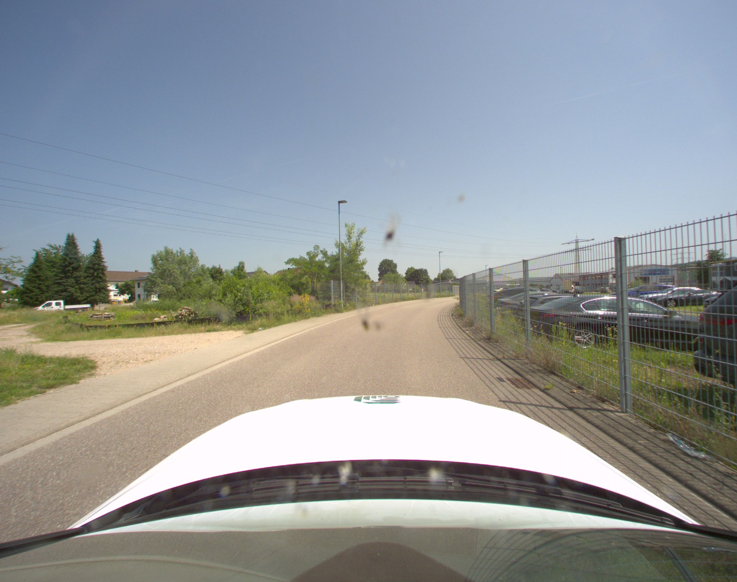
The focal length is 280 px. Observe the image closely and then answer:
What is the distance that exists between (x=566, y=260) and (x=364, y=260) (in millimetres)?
20041

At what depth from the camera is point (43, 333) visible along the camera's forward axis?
1493 cm

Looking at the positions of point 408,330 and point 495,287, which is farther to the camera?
point 408,330

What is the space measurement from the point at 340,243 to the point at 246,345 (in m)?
16.9

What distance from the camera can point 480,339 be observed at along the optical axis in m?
8.15

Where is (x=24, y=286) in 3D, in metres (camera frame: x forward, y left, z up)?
(45.56, 54.81, 0.66)

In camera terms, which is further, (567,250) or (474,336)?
(474,336)

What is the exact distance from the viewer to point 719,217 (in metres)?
2.30

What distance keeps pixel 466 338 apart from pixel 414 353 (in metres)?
2.83

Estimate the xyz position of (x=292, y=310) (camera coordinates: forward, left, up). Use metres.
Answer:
(14.15, 3.81, -0.98)

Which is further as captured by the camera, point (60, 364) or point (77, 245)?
point (77, 245)

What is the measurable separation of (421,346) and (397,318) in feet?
23.2

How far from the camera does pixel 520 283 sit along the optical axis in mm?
6043

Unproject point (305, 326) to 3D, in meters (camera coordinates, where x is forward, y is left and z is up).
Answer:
(11.60, 2.59, -1.46)

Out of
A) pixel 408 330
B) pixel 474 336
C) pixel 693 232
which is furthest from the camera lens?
pixel 408 330

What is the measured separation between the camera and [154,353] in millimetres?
6836

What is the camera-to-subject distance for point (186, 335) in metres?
9.94

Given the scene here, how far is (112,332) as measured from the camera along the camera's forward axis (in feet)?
38.0

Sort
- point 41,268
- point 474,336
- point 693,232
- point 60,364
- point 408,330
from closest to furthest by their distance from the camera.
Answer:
1. point 693,232
2. point 60,364
3. point 474,336
4. point 408,330
5. point 41,268

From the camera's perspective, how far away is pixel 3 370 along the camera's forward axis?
5.02 metres

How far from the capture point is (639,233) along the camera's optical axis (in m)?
3.04

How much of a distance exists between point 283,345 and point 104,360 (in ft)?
12.1

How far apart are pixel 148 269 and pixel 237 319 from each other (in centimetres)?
3896
